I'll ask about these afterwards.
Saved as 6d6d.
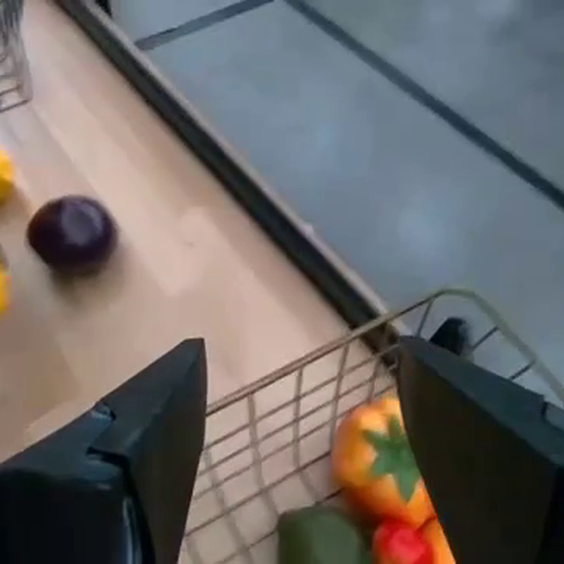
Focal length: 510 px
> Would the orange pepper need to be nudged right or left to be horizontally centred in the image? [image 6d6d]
left
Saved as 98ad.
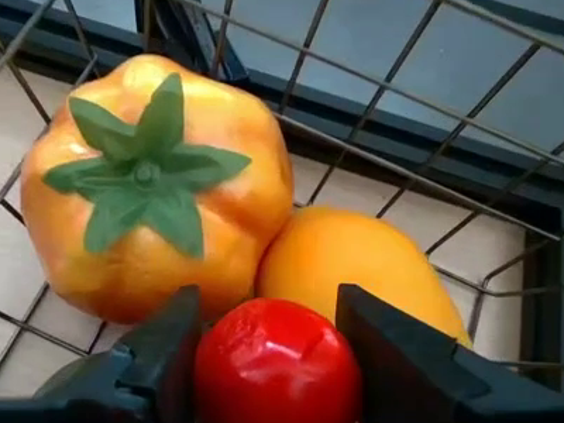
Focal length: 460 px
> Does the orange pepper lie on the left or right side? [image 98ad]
left
